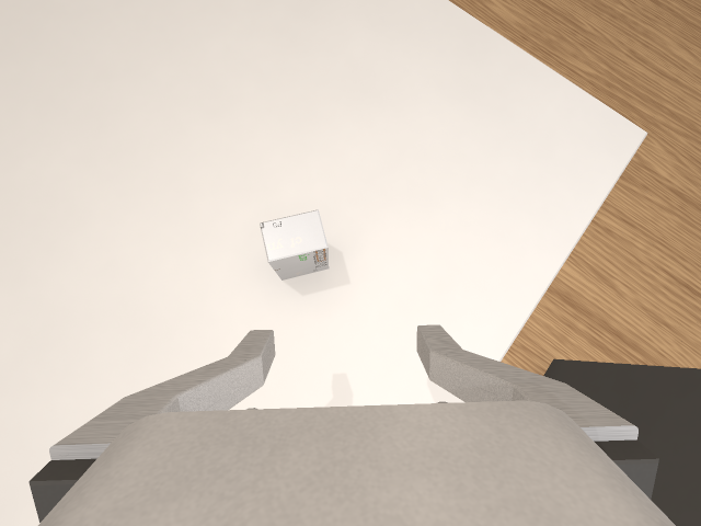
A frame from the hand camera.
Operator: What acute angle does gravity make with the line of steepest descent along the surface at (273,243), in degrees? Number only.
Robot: 90
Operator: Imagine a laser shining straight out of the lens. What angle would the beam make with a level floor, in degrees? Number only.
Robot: 77
